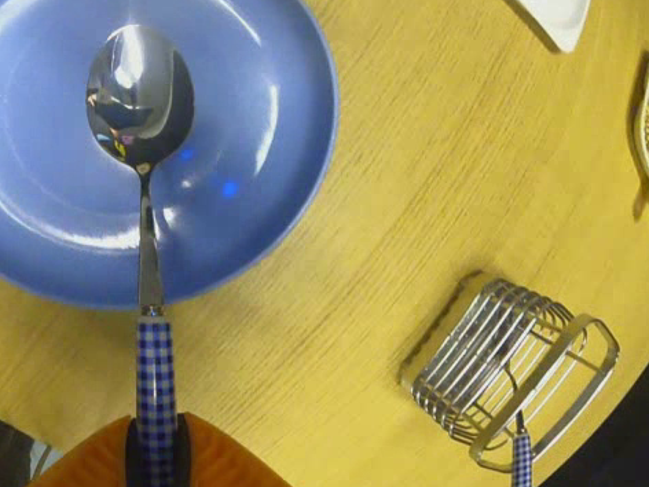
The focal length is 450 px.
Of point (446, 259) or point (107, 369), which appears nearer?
point (107, 369)

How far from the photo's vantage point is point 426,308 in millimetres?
284

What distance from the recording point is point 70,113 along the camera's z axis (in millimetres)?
183

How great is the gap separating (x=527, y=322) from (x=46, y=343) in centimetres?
27.0

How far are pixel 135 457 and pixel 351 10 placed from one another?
0.261 meters

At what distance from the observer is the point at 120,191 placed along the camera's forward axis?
0.655 ft

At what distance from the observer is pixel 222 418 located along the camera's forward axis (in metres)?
0.253

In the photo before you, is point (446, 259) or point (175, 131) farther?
point (446, 259)

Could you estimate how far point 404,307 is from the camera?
278 mm

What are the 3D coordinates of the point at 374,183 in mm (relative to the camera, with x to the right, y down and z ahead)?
(30, -38, 252)

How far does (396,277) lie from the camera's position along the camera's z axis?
0.271 meters

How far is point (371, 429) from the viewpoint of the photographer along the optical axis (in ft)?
0.969

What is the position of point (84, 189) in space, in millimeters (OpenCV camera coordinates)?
(-114, -31, 193)

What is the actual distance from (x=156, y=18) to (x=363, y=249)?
7.07 inches

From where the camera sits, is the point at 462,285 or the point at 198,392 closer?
the point at 198,392

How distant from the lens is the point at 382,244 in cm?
26.2

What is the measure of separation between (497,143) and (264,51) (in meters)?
0.163

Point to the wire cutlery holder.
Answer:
[509,365]

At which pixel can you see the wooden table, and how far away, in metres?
(398, 145), 0.253 metres
